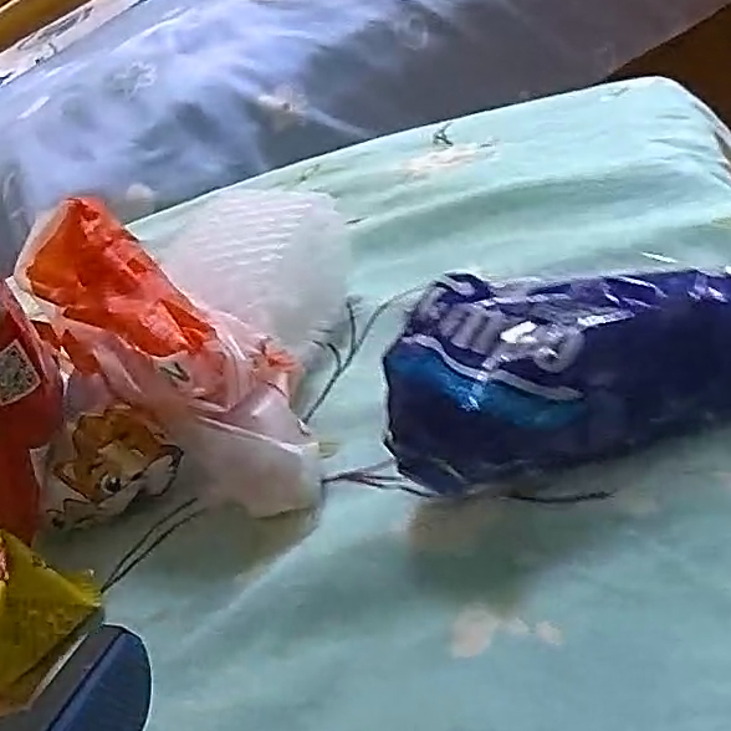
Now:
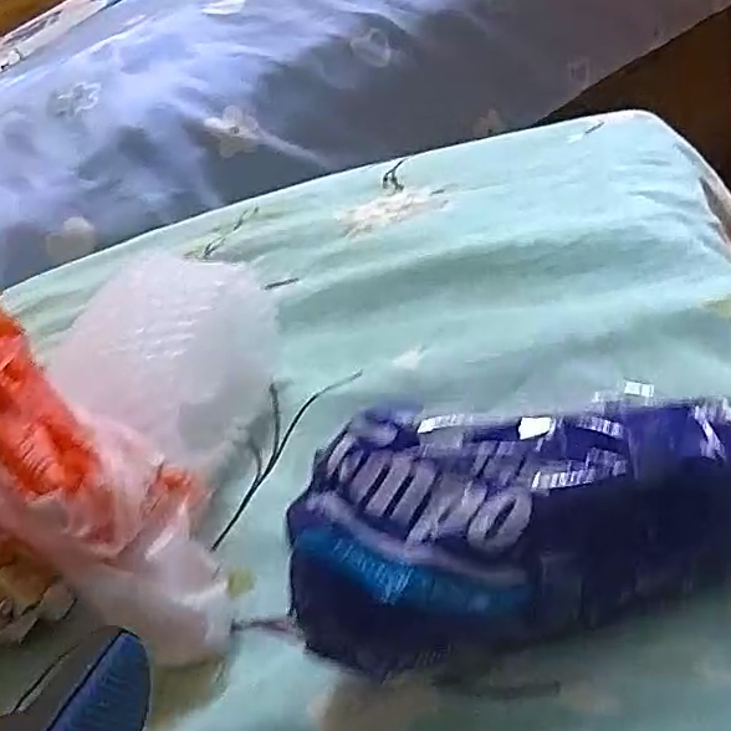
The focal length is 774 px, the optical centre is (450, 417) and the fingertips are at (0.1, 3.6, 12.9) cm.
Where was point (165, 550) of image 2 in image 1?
[269, 410]
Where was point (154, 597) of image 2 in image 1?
[260, 447]
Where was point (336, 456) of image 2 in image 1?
[427, 304]
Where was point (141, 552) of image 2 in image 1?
[248, 411]
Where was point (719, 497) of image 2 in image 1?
[729, 336]
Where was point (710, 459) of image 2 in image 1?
[721, 302]
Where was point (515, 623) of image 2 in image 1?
[570, 438]
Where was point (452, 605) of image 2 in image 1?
[520, 417]
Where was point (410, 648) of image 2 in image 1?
[486, 458]
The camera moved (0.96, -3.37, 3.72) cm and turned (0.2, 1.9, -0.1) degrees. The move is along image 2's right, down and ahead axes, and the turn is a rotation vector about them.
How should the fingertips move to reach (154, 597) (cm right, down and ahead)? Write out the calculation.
Match in image 1: (260, 447)
Lens distortion: too large to triangulate
Depth ≈ 17.2 cm
Right of the camera ≈ -7.1 cm
Down from the camera ≈ 4.3 cm
Offset = (right, down, depth) - fingertips = (-7.1, 4.3, 17.2) - (0.1, 3.6, 12.9) = (-7.2, 0.7, 4.3) cm
Between the fingers? no
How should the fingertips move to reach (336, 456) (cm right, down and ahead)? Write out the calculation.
Match in image 1: (427, 304)
Lens distortion: small
With the camera's turn undone = (427, 304) rotated by (-0.2, -1.9, 0.1) degrees = (401, 307)
Disparity in y = 307 - 456 = -149 px
Pixels from centre = 307 - 417 = -110 px
Depth = (focal length * move down - pixels from centre * move ahead) / disparity = (774 * (-3.37) - (-110) * 3.72) / (-149) = (-2608.38 - (-409.2)) / (-149) = -2199.18 / (-149) = 14.8 cm
Right of the camera = (x - centre x) * depth / focal length = (336 - 450) * 14.8 / 774 = -2.2 cm
Down from the camera = (y - centre y) * depth / focal length = (456 - 417) * 14.8 / 774 = 0.7 cm
Offset = (right, down, depth) - fingertips = (-2.2, 0.7, 14.8) - (0.1, 3.6, 12.9) = (-2.3, -2.9, 1.9) cm
Between the fingers? no
